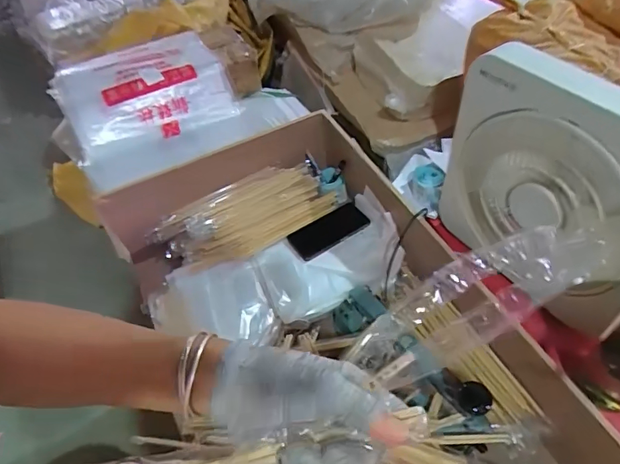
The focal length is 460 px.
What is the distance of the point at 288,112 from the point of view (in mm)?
1469

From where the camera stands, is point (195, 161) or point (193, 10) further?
point (193, 10)

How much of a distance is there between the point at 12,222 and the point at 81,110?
95.0 centimetres

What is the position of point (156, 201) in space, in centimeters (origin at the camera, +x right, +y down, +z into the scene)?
(-32.5, -6.5, 98.1)

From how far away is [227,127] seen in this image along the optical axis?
1328 millimetres

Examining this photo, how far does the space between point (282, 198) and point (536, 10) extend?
2.403ft

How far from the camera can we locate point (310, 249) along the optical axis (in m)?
0.908

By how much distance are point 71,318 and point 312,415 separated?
187 mm

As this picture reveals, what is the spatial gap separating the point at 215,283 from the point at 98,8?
6.127 ft

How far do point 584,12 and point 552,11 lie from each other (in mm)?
70

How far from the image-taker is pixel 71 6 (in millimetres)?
2100

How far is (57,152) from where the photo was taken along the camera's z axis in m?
1.919

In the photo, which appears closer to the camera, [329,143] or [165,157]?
[329,143]

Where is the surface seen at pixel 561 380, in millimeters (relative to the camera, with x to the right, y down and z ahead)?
(333, 198, 590)

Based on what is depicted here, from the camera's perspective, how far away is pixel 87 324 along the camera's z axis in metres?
0.327

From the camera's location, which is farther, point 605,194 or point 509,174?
point 509,174

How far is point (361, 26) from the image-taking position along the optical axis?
5.132 feet

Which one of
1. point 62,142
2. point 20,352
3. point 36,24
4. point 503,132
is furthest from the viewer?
point 36,24

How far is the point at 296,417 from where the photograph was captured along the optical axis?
10.90 inches

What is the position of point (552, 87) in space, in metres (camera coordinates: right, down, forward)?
(0.281, -0.169, 0.518)

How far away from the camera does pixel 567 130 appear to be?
53.5cm

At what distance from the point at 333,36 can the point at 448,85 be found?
1.499 ft

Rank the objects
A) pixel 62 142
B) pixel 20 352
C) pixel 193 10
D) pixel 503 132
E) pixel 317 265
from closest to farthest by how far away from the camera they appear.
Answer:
1. pixel 20 352
2. pixel 503 132
3. pixel 317 265
4. pixel 62 142
5. pixel 193 10
